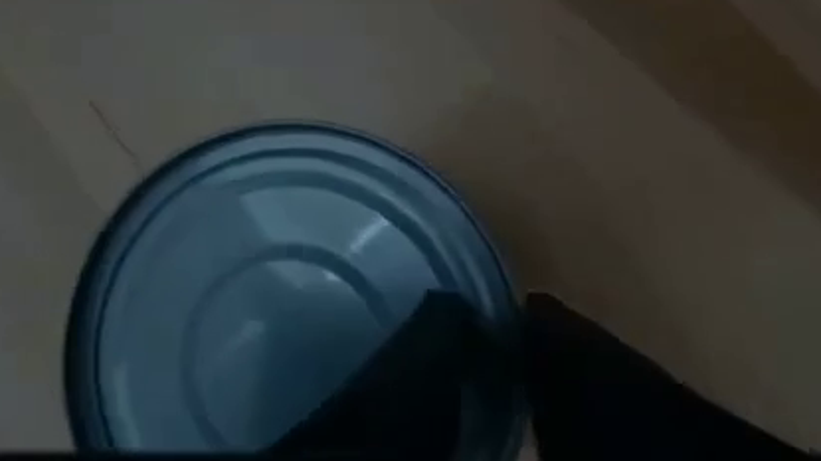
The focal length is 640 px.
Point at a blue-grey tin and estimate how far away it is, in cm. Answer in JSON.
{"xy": [277, 248], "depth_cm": 10.6}
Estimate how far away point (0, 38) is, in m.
0.155
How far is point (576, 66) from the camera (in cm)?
13.1
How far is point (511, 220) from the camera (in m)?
0.131
